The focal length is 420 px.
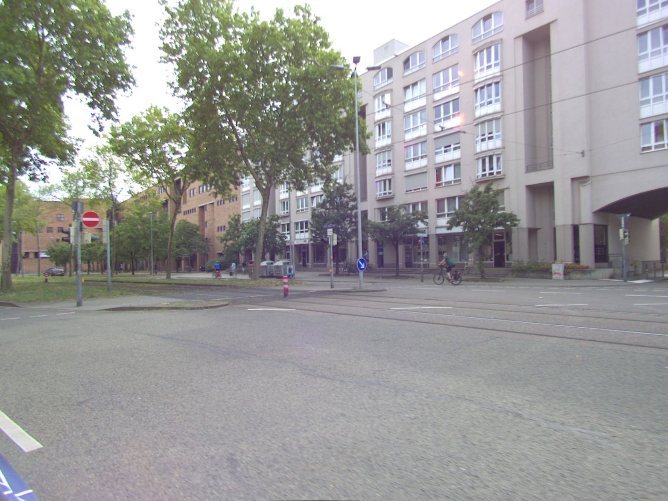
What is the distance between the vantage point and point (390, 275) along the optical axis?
1536 inches

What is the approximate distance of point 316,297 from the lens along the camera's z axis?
1728 cm

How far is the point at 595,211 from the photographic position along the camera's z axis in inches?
1084

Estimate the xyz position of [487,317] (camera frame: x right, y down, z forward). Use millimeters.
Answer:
(3791, 1612, 10425)

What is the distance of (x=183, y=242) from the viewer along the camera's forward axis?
67.0 metres

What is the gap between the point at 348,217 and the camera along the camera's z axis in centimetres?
3840

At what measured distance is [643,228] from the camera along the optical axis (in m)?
34.0

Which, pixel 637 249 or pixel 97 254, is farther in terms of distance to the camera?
pixel 97 254

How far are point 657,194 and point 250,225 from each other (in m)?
43.1

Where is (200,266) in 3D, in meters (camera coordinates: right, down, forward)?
(-25.47, 2.98, 78.80)

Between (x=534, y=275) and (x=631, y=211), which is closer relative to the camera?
(x=534, y=275)

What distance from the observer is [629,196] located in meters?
26.1

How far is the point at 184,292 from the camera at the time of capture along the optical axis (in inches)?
873

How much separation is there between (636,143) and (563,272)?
338 inches

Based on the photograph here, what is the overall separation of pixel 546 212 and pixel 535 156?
4246mm

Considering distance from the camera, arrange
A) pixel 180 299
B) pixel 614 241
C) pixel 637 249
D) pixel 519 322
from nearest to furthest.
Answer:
pixel 519 322 → pixel 180 299 → pixel 614 241 → pixel 637 249

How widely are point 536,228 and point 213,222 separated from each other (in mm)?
56954

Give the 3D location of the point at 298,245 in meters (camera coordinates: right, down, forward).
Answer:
(-4.55, -0.60, 52.73)

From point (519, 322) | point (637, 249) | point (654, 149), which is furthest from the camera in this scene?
point (637, 249)

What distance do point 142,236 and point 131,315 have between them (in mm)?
53763

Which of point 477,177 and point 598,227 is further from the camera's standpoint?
point 477,177

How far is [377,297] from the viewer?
16.7 meters

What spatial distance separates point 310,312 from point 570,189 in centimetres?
2365
